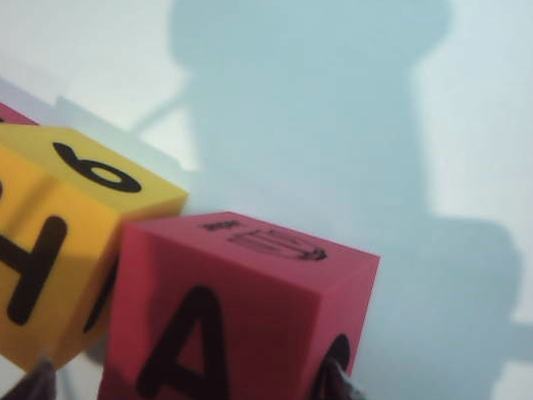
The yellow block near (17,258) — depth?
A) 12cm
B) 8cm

A) 12cm

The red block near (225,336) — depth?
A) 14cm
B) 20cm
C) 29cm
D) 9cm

D) 9cm

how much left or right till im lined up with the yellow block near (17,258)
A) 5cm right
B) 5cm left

B) 5cm left

